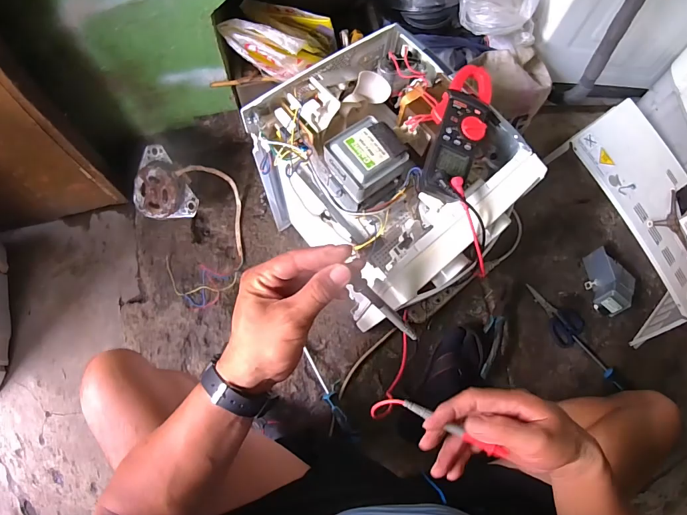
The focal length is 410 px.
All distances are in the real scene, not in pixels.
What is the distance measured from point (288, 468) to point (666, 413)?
0.552m

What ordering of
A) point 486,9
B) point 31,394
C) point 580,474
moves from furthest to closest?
point 31,394 > point 486,9 > point 580,474

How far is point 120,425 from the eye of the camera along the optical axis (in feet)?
1.223

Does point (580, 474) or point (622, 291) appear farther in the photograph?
point (622, 291)

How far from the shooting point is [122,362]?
1.357 feet

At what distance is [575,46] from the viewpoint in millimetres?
734

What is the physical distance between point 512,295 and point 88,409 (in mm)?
820

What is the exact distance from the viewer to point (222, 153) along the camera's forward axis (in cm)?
88.6

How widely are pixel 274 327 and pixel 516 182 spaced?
308 mm

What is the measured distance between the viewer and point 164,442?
1.065 feet

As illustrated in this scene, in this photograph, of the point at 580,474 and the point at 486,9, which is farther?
the point at 486,9

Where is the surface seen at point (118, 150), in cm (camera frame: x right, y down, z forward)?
(-59.7, -26.6, 93.6)

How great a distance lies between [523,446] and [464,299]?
1.980 ft

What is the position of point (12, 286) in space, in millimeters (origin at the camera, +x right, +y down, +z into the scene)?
(-866, 101, 810)

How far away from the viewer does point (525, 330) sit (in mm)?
846

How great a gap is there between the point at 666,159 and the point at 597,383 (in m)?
0.553

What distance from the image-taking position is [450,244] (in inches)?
16.02

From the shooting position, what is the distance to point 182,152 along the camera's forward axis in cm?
88.8

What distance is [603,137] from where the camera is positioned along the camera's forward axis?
69.5cm

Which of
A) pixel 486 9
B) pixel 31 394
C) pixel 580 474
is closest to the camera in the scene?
pixel 580 474

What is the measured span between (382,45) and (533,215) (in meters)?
0.606

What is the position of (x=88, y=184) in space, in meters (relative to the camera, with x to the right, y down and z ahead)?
(-0.559, -0.144, 0.756)
